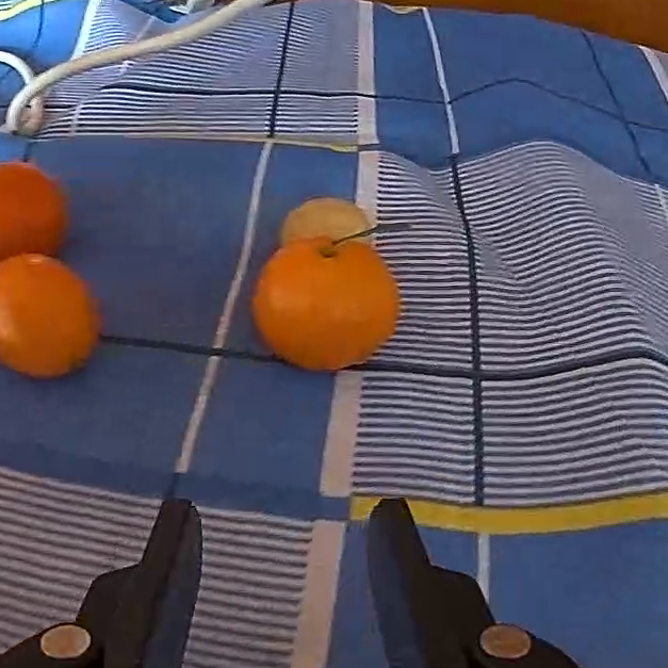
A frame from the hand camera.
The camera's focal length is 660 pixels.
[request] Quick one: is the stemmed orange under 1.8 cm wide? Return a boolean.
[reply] False
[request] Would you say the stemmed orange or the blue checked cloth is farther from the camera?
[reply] The blue checked cloth.
